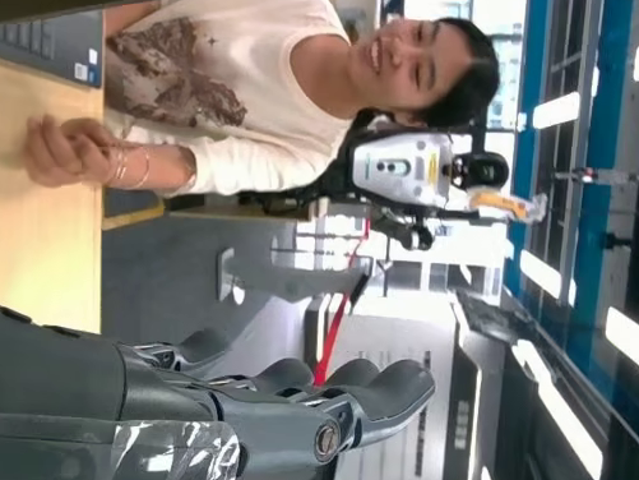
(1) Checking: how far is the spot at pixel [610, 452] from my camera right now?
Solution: 3.24 meters
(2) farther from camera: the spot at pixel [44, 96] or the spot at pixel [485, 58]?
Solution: the spot at pixel [485, 58]
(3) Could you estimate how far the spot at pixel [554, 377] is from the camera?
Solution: 4.40 meters
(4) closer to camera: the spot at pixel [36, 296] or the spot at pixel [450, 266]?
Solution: the spot at pixel [36, 296]
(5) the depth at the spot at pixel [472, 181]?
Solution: 2.24 meters
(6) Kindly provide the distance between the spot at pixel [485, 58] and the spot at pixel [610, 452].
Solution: 3.14 meters
